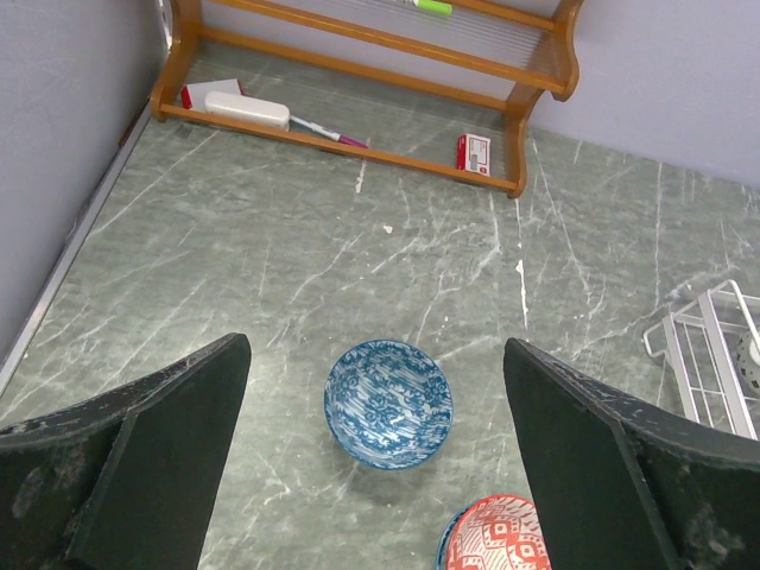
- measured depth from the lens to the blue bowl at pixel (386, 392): 47 centimetres
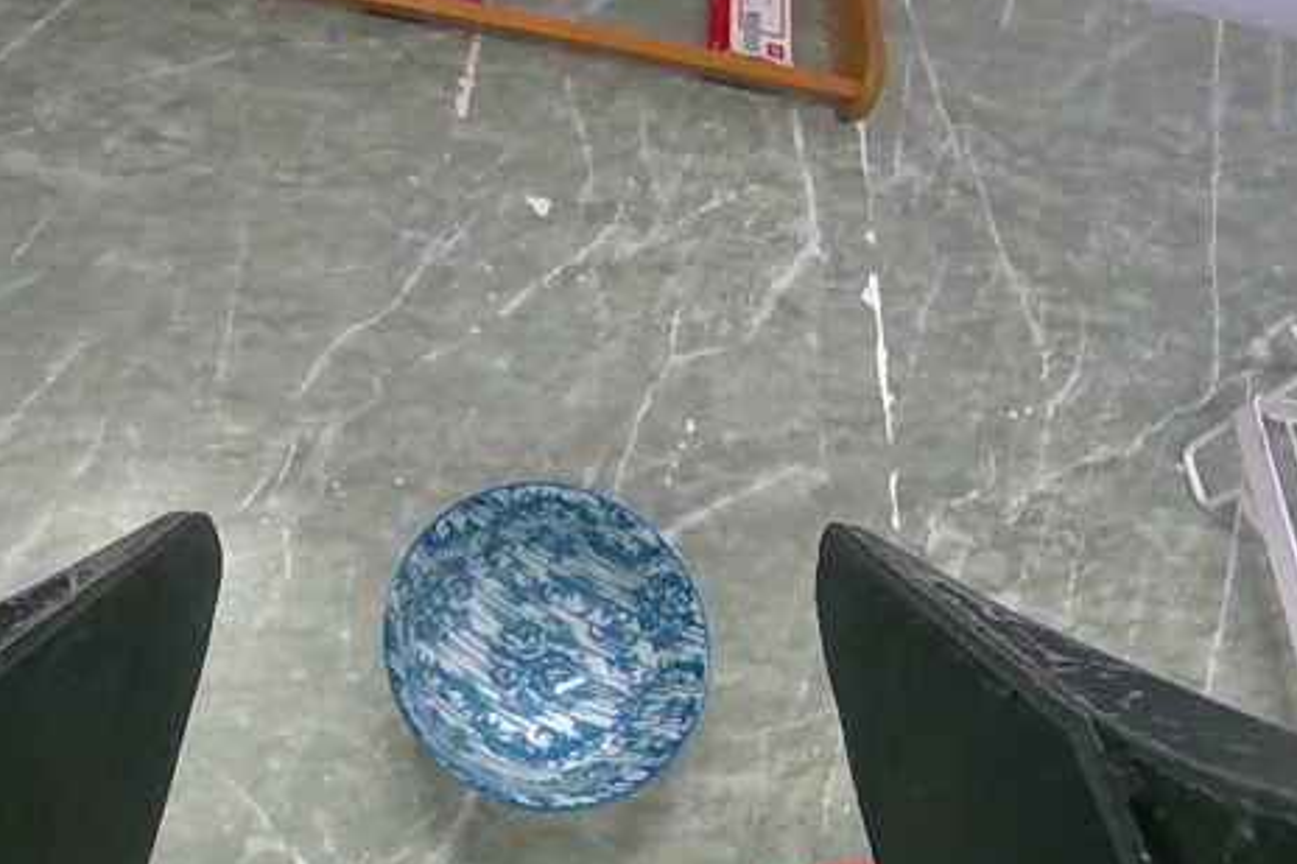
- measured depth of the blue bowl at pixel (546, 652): 43 centimetres
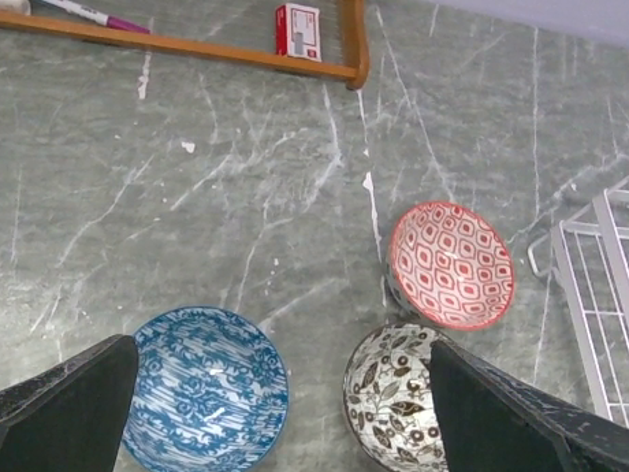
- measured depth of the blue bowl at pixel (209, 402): 40 centimetres
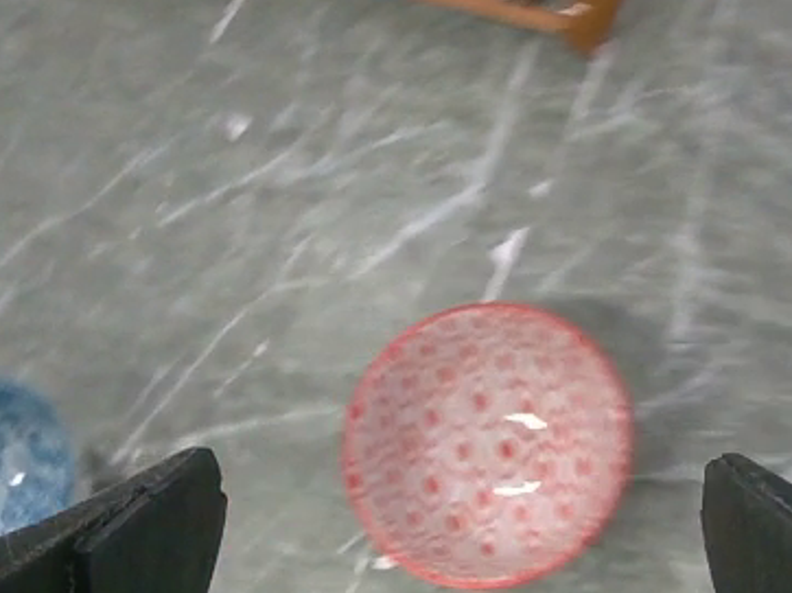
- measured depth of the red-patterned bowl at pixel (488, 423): 37 centimetres
